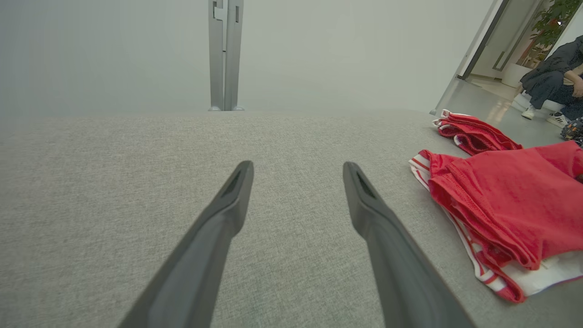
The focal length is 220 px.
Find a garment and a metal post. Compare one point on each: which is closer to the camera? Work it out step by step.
Garment: pixel (505, 200), depth ≈ 21.9 cm
Metal post: pixel (225, 55), depth ≈ 57.6 cm
Depths: 21.9 < 57.6
Answer: garment
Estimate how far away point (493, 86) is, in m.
3.503
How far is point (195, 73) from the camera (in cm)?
57.1
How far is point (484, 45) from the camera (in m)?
3.381
